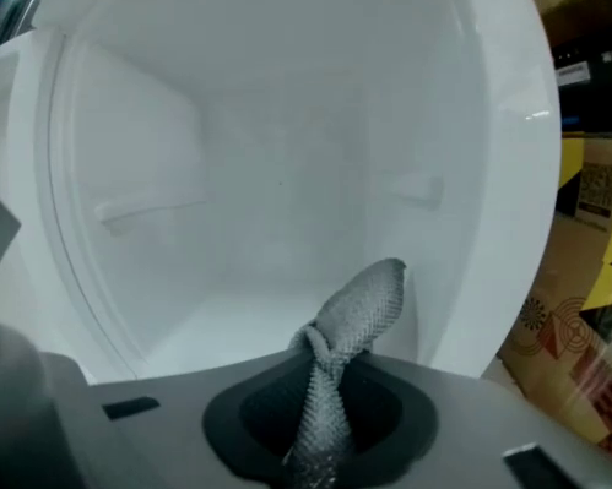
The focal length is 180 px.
> Where along the depth axis is the white cabinet at (274, 167), counting from the camera?
20.4 centimetres
> Please report the distance between the lens and the spot at (234, 219).
23.0 centimetres
> camera-to-spot at (221, 213) minus camera-to-spot at (368, 344)?
14.1 centimetres
> how far apart the spot at (363, 222) and the white cabinet at (274, 167)
12.2 centimetres
> Camera distance of the spot at (363, 222)?
21.4 centimetres
> The spot at (348, 246) vs the spot at (280, 365), which is nearer the lens?
The spot at (280, 365)
> Find the real distance, not the image one, between the spot at (234, 219) and the spot at (368, 344).
20.6 centimetres
> Work out how far the spot at (348, 246) is from the spot at (280, 365).
17.3 centimetres
